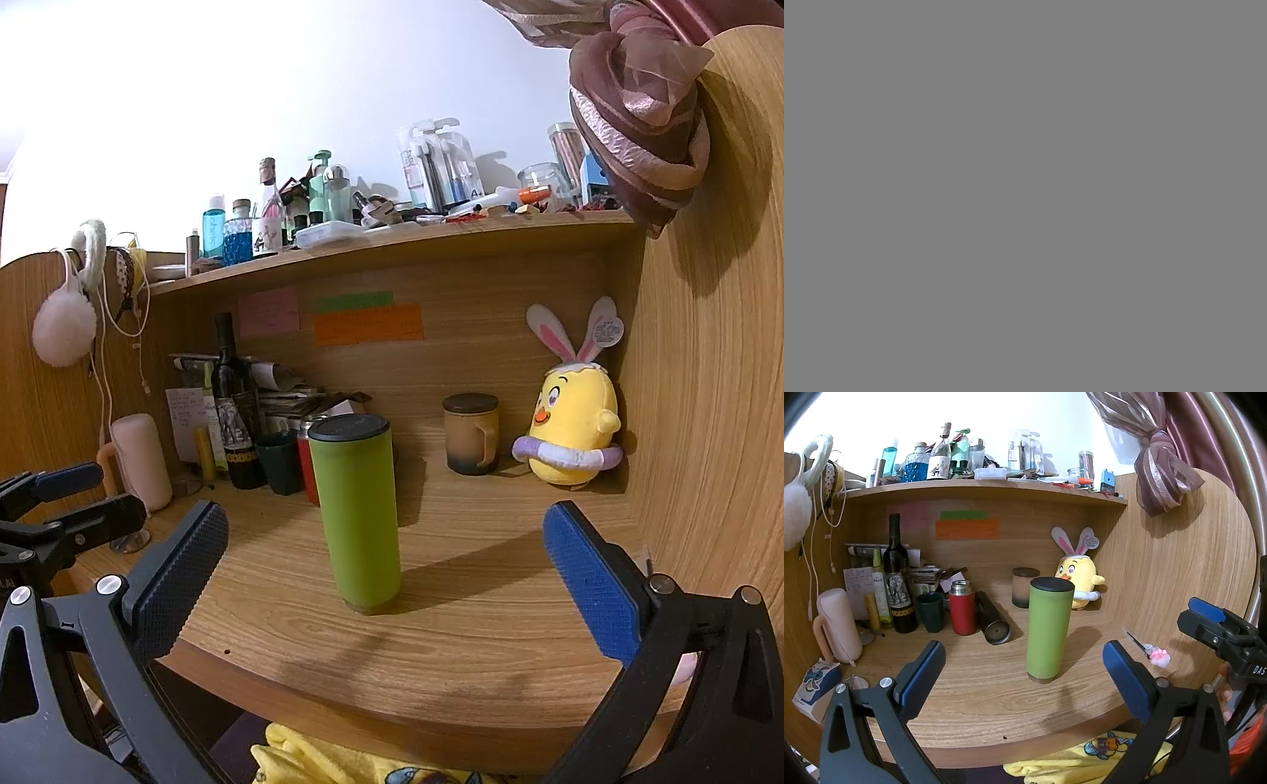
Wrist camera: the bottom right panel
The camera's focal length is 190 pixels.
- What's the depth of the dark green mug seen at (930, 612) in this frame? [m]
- 0.402 meters.
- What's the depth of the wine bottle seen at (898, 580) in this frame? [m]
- 0.363 meters.
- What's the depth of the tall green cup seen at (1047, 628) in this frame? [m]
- 0.266 meters.
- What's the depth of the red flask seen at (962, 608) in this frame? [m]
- 0.411 meters.
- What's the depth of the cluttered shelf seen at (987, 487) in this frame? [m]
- 0.364 meters.
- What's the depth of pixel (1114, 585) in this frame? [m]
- 0.537 meters.
